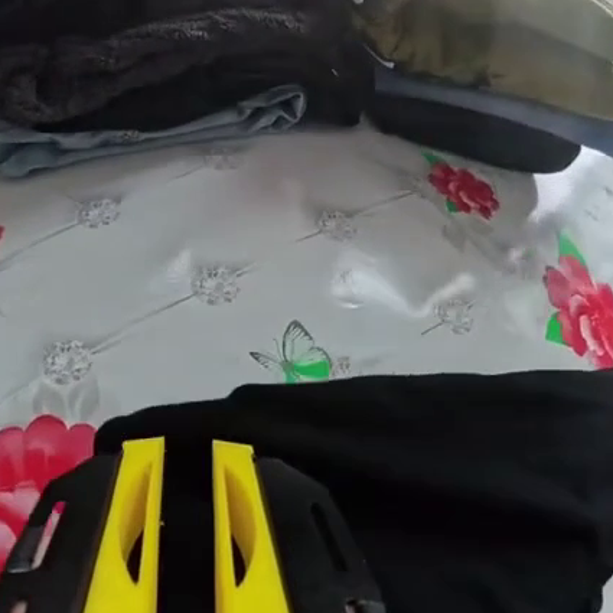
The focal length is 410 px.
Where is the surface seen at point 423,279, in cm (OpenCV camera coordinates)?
(10.6, -2.8, 38.0)

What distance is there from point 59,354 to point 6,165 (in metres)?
0.220

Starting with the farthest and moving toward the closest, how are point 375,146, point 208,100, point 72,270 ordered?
point 375,146 → point 208,100 → point 72,270

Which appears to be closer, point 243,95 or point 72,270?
point 72,270

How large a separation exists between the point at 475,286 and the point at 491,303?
0.022 metres

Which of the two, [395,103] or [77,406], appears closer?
[77,406]

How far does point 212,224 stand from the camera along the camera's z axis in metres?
0.353

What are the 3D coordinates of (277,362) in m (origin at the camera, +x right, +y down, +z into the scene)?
(-0.021, 0.040, 0.299)

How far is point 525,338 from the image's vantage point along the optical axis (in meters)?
0.384

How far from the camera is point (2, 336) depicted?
257 millimetres

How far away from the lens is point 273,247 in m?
0.354

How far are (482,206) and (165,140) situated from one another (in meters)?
0.345

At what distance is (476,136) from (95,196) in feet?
1.407

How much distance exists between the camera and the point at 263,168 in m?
0.406

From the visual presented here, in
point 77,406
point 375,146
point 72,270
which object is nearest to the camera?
point 77,406

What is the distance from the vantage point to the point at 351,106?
0.456 m

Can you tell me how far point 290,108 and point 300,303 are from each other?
0.229m

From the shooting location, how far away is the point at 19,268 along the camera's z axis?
0.954 ft

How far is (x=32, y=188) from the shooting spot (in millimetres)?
340

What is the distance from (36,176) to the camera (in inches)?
13.72

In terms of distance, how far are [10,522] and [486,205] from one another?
0.557 m

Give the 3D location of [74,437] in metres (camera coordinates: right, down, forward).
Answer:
(-0.156, 0.082, 0.232)

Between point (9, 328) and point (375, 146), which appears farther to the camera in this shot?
point (375, 146)
